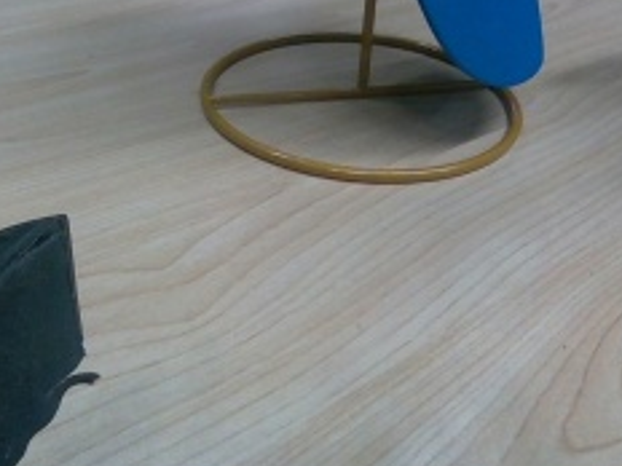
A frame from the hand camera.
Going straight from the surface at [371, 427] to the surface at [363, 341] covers 1.1 inches.
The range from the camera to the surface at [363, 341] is 6.7 inches.
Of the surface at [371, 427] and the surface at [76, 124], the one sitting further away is the surface at [76, 124].
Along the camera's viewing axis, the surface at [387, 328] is 6.9 inches out.
